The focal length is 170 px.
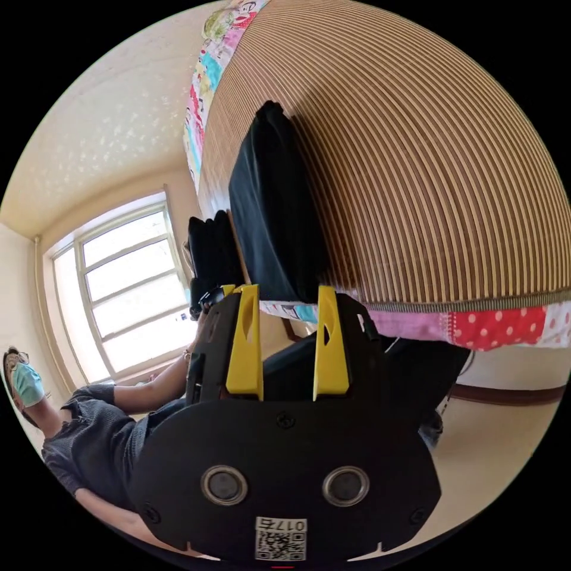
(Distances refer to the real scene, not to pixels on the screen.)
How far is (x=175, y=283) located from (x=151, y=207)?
82.5cm

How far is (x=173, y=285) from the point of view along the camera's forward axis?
54.37 inches

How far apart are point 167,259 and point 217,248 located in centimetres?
125.1

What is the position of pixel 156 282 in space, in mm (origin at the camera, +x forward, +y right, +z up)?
(1318, -1233, 94)

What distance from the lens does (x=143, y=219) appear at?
1.22 meters

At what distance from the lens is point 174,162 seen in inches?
40.71

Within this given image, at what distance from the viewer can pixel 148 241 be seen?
4.105 feet

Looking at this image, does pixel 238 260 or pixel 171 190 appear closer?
pixel 238 260

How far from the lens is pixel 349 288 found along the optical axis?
17.8 cm

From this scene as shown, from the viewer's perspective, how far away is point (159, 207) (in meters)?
1.25

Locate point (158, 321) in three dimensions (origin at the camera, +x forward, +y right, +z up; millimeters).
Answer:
(1334, -1227, -281)

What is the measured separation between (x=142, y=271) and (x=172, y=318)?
22.00 inches

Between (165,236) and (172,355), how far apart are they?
1.17 meters

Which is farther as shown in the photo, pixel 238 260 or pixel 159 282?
pixel 159 282

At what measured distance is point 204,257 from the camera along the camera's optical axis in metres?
0.50

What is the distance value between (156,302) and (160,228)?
2.393ft

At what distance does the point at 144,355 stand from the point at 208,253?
163.9 cm

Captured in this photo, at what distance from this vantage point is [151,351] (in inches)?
51.88

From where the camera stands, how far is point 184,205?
1.25m

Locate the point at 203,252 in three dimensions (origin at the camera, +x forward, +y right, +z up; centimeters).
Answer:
(49.8, -26.6, 13.1)
